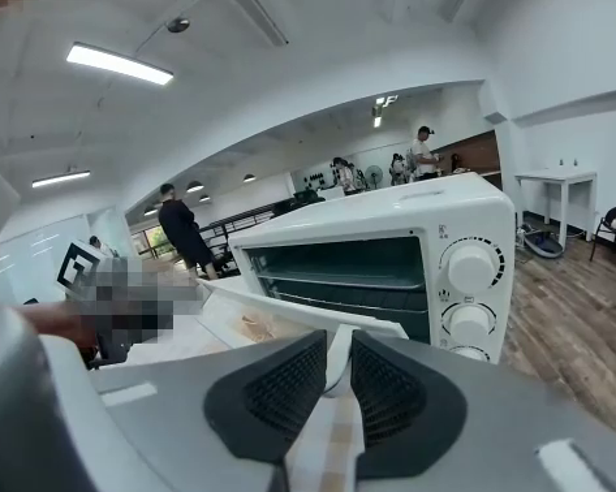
What distance is the round knobs at <468, 266> from the camera at? Tell me briefly.
=> Looks like 0.12 m.
The spot at pixel <408, 273> is how far from the camera? Tell me briefly.
=> Looks like 0.20 m.
How do the spot at pixel <465, 221> and the spot at pixel <371, 128> compare, which is closer to the camera? Tell me briefly.
=> The spot at pixel <465, 221>, I think.
Quick one: the spot at pixel <189, 96> or the spot at pixel <275, 77>, which is farther out from the camera? Tell me briefly.
=> The spot at pixel <189, 96>, I'd say.
closest to cam between the spot at pixel <289, 244> and the spot at pixel <461, 164>? Tell me briefly.
=> The spot at pixel <289, 244>, by the look of it.
